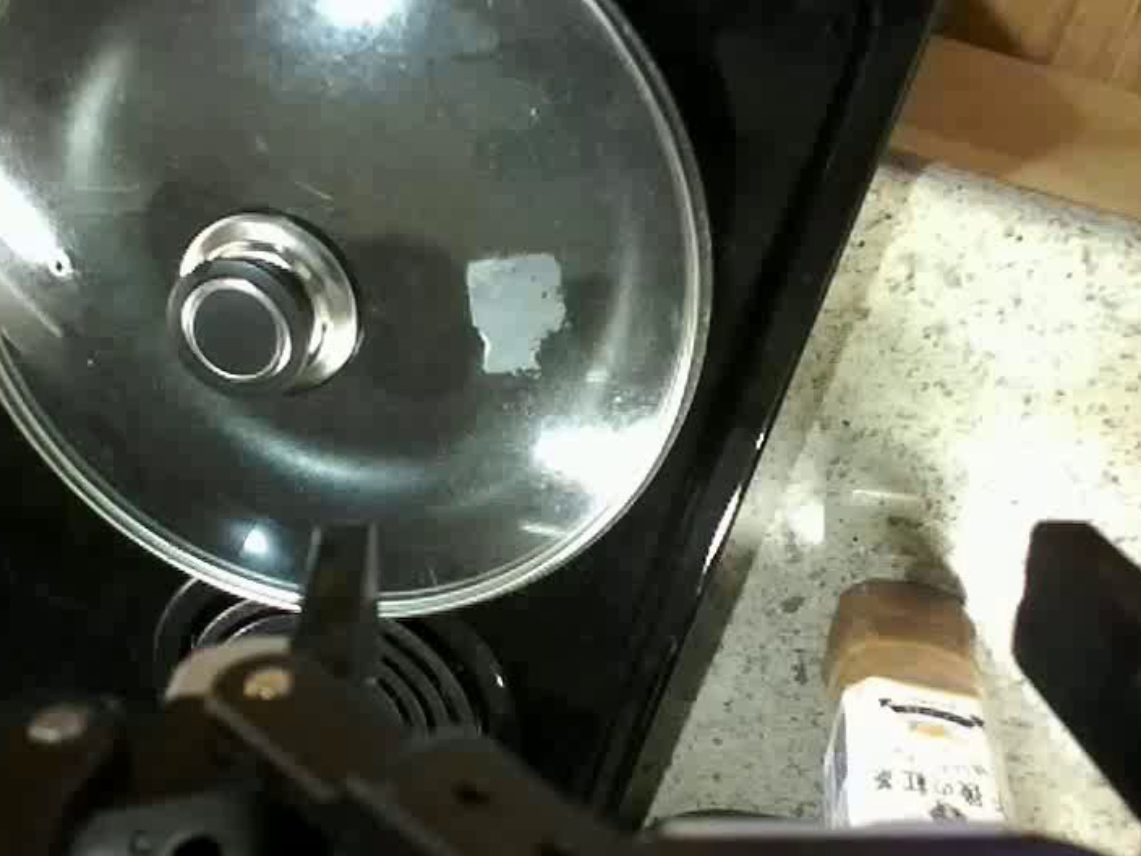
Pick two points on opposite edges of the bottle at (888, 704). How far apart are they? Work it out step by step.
Physical size: about 5.7 cm
Opposite edges: (829, 704), (982, 704)
Apparent size = 982 - 829 = 153 px
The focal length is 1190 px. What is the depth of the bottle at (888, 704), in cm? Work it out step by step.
Distance = focal length * physical size / apparent size = 1190 * 5.7 / 153 = 44.3 cm
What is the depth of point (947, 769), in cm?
41.8
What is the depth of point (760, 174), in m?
0.455
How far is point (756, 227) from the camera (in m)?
0.465
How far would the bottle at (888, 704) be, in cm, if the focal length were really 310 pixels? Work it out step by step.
Distance = focal length * physical size / apparent size = 310 * 5.7 / 153 = 11.5 cm
